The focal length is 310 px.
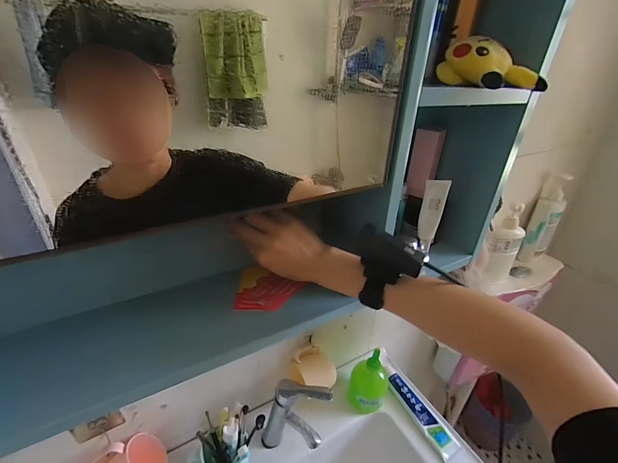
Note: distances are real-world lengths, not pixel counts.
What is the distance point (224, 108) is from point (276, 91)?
353 millimetres

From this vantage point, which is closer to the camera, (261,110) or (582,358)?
(582,358)

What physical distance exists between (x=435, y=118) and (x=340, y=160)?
1.154 m

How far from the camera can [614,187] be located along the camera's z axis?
1.188 metres

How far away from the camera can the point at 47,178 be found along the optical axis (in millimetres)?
1136

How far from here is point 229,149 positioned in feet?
4.386

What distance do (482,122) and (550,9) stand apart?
141 mm

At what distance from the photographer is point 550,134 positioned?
905 mm

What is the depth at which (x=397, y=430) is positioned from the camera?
671mm

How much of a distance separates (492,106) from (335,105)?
1.155 meters

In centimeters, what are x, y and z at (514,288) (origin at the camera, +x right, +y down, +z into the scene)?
(58.4, 16.2, 87.2)

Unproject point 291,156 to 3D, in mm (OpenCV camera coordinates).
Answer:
(-96, -409, 1677)

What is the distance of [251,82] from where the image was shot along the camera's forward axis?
1219 mm

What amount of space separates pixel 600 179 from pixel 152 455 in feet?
5.654

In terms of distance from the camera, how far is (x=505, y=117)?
1.400ft

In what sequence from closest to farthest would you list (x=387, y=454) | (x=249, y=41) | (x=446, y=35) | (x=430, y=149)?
1. (x=446, y=35)
2. (x=430, y=149)
3. (x=387, y=454)
4. (x=249, y=41)

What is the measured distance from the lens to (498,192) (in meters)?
0.466

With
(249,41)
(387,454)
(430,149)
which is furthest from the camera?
(249,41)

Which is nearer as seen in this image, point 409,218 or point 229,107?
point 409,218

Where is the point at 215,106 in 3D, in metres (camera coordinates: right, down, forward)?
(-0.373, -0.499, 1.224)

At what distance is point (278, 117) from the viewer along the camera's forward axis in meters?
1.562

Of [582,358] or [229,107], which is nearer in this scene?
[582,358]

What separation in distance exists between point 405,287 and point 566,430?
6.72 inches
